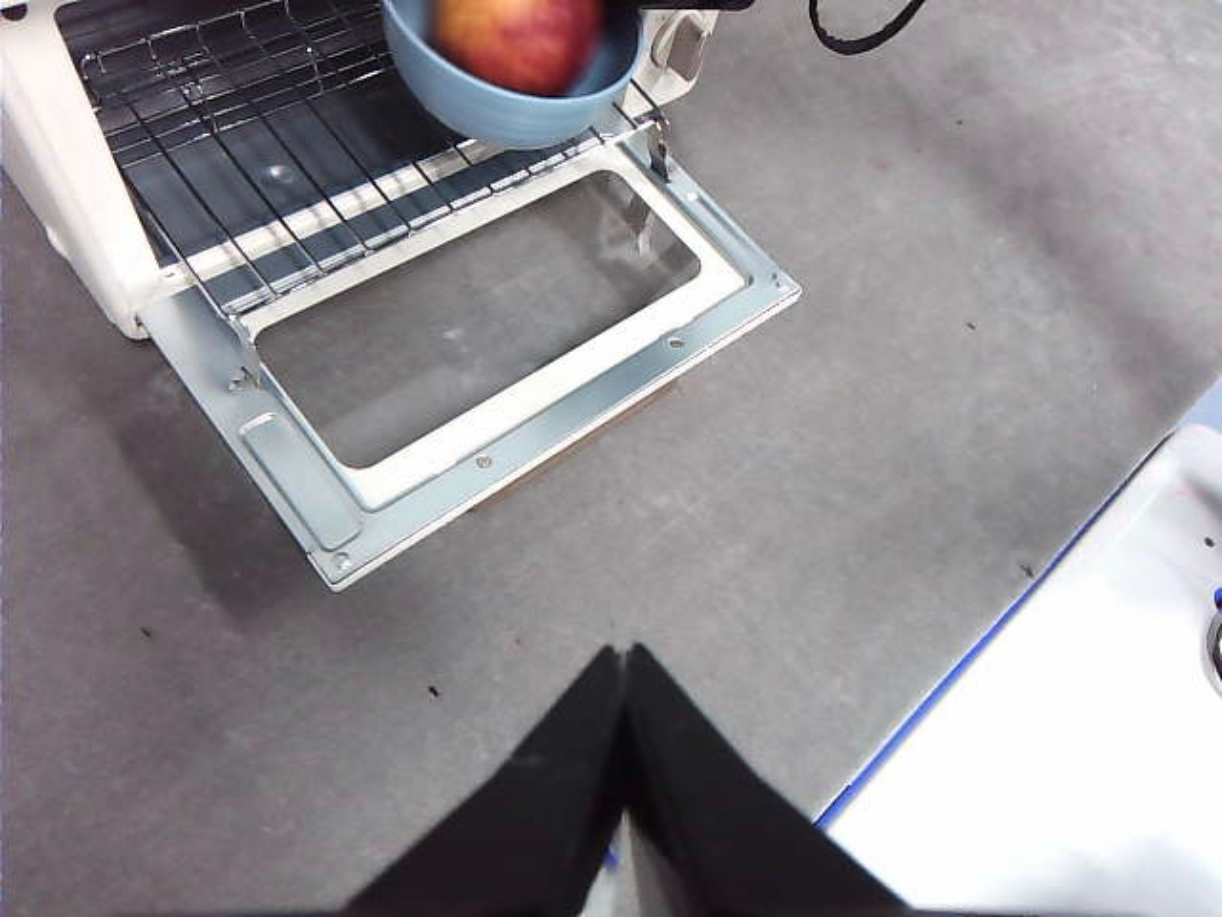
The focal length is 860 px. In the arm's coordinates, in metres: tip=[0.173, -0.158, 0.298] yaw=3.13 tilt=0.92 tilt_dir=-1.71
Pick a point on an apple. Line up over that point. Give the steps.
Apple: pixel (527, 46)
Spot straight below the gripper: (525, 886)
Gap right in the picture ≈ -0.026 m
Gap up in the picture ≈ 0.339 m
Picture right, in the arm's axes = (cos(yaw), sin(yaw)) = (cos(3.13), sin(3.13)) = (-1.000, 0.012)
Picture up, in the arm's axes = (-sin(yaw), cos(yaw)) = (-0.012, -1.000)
Move = gap right × picture right + gap up × picture up = -0.026 × (-1.000, 0.012) + 0.339 × (-0.012, -1.000) = (0.022, -0.339) m
Target = tip + move = (0.173, -0.158) + (0.022, -0.339) = (0.195, -0.497) m
Distance to move = √(0.022² + (-0.339)²) = 0.340 m
Lined up already (within 0.02 m)? 0.340 ≥ 0.02, so no
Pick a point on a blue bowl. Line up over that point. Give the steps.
Blue bowl: pixel (499, 115)
Spot straight below the gripper: (525, 886)
Gap right in the picture ≈ -0.035 m
Gap up in the picture ≈ 0.299 m
Picture right, in the arm's axes = (cos(yaw), sin(yaw)) = (cos(3.13), sin(3.13)) = (-1.000, 0.012)
Picture up, in the arm's axes = (-sin(yaw), cos(yaw)) = (-0.012, -1.000)
Move = gap right × picture right + gap up × picture up = -0.035 × (-1.000, 0.012) + 0.299 × (-0.012, -1.000) = (0.031, -0.299) m
Target = tip + move = (0.173, -0.158) + (0.031, -0.299) = (0.204, -0.457) m
Distance to move = √(0.031² + (-0.299)²) = 0.301 m
Lined up already (within 0.02 m)? 0.301 ≥ 0.02, so no
